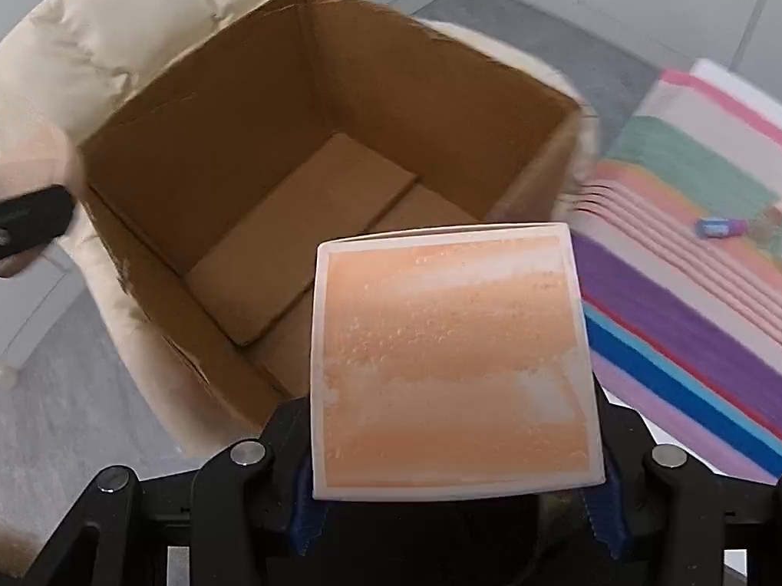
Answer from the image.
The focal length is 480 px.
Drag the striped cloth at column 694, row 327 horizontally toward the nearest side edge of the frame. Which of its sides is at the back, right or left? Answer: Left.
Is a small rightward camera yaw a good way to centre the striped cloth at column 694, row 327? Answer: Yes.
